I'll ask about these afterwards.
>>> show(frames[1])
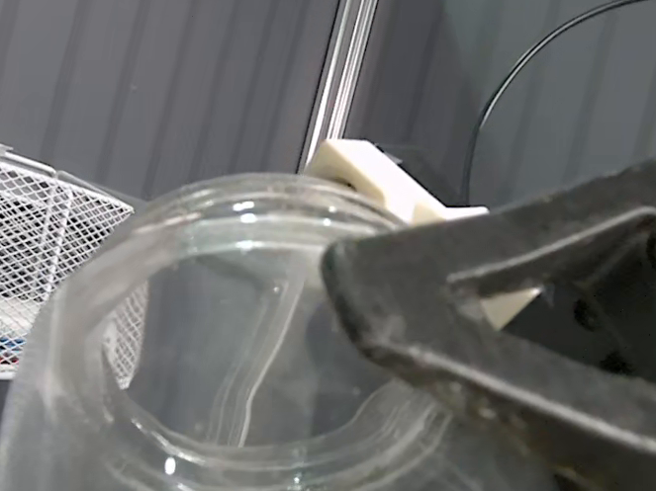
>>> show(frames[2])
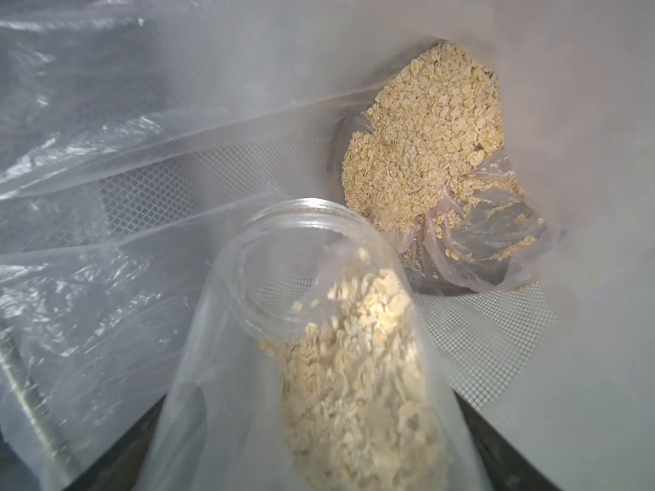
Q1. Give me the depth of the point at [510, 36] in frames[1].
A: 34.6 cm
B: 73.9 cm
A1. B

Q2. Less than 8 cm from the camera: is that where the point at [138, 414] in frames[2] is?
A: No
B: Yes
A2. A

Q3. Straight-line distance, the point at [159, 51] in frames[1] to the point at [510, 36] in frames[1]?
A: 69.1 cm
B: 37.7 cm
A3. B

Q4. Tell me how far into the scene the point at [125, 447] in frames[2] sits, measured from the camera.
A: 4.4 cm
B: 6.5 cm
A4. B

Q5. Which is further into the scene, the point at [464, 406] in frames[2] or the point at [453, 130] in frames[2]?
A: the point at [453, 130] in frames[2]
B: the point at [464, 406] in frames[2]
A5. A

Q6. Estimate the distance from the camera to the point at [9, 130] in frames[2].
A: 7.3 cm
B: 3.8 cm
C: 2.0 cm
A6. A

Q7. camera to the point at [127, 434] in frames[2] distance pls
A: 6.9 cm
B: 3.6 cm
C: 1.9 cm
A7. A

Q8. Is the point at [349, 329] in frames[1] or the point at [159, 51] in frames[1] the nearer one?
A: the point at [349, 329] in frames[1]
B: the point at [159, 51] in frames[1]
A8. A

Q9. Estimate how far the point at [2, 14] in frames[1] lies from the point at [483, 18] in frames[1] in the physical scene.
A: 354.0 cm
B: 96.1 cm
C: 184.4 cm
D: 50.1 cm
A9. D

